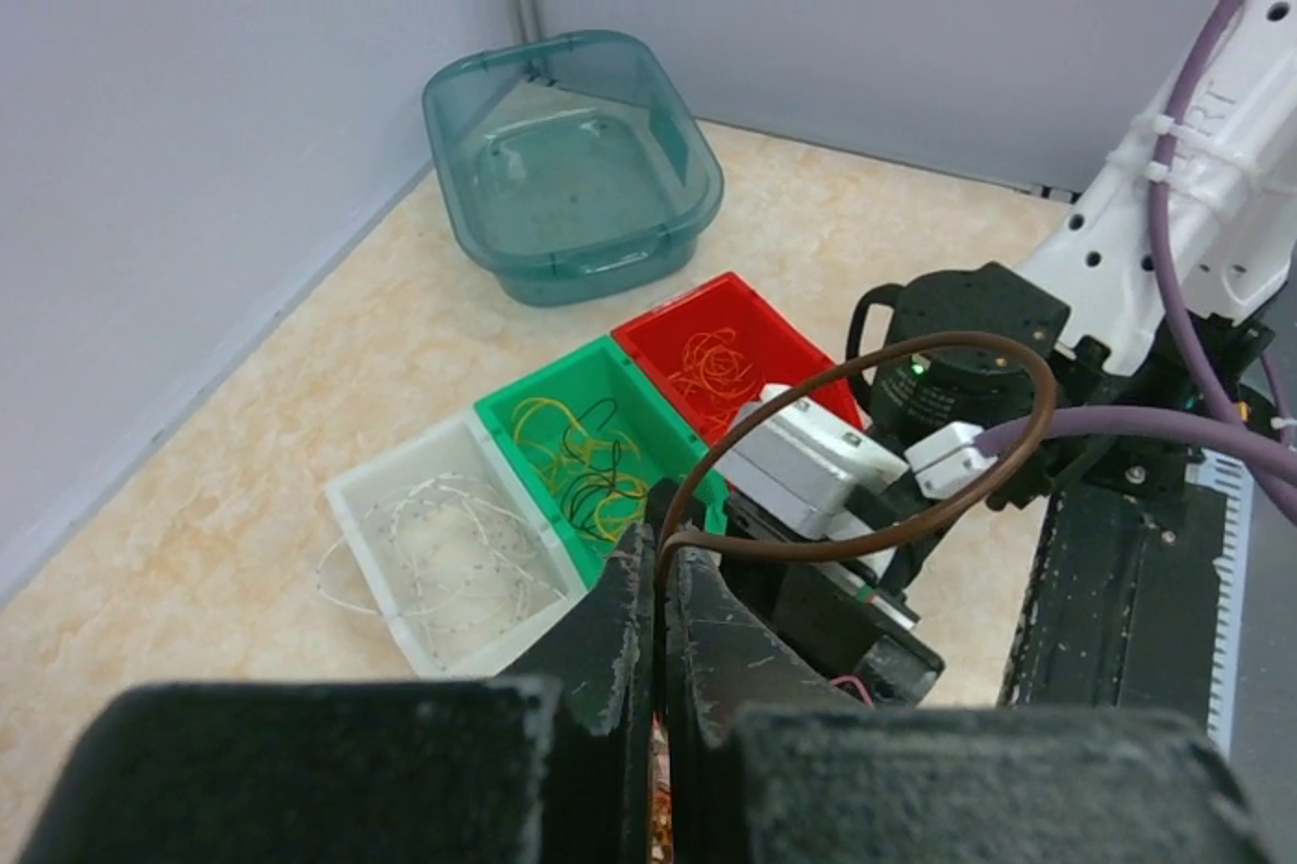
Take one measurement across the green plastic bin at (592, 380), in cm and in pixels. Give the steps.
True size: about 12.1 cm
Opposite edges: (531, 495), (671, 405)
Apparent size = sqrt((671 - 531)^2 + (495 - 405)^2) = 166 px
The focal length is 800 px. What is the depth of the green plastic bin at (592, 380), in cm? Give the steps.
Distance from the camera = focal length * true size / apparent size = 800 * 12.1 / 166 = 58.3 cm
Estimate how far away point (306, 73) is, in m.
0.750
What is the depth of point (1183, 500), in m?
0.593
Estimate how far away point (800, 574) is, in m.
0.284
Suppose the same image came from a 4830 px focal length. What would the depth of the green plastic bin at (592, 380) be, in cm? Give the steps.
Distance from the camera = focal length * true size / apparent size = 4830 * 12.1 / 166 = 352.1 cm
